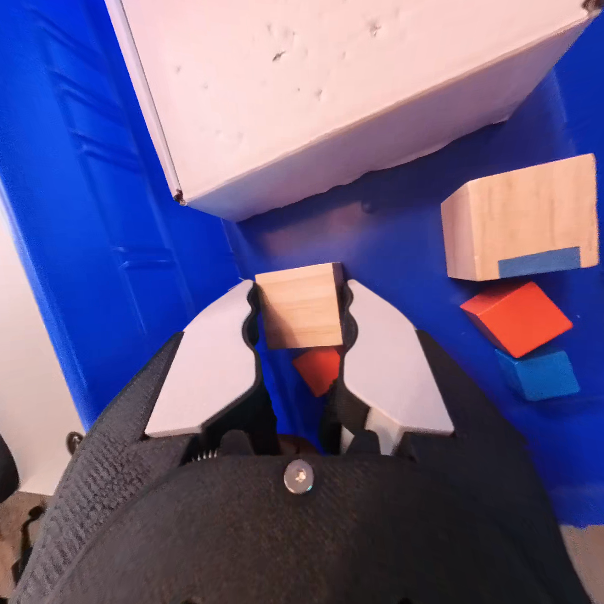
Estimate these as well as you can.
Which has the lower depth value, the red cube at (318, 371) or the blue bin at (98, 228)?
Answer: The blue bin.
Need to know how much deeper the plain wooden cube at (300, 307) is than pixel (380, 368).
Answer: 44 mm.
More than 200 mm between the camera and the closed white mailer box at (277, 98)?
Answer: No.
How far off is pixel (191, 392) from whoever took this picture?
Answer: 70 mm.
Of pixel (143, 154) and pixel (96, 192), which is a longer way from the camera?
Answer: Pixel (143, 154).
